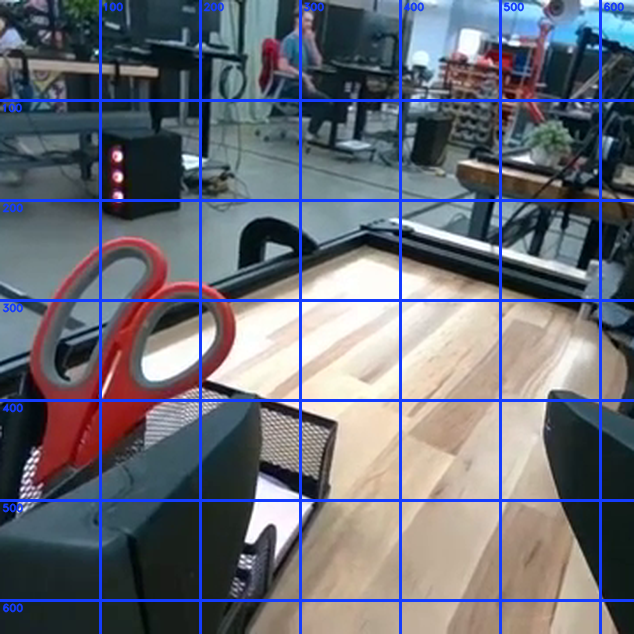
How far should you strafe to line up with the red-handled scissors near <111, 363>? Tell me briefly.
Maybe 11.0 centimeters to the left.

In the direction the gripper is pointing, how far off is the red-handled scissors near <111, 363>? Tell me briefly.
Close to 11.1 centimeters.

